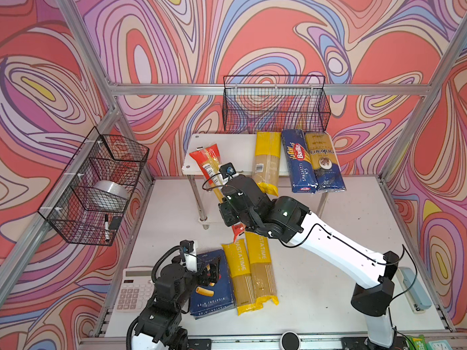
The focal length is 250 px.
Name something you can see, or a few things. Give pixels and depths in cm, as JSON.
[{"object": "blue clear spaghetti bag", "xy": [329, 178], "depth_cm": 70.6}, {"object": "blue Barilla spaghetti box", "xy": [304, 179], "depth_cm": 69.1}, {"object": "round black white sensor", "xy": [290, 341], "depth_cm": 72.4}]
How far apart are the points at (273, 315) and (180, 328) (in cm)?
30.5
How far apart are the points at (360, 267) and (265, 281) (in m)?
0.463
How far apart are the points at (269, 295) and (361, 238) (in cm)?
46.4
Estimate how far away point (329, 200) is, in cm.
115.4
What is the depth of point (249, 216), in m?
0.507
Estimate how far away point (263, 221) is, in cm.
48.2
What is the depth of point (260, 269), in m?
0.896
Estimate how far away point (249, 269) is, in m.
0.901
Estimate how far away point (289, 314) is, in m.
0.824
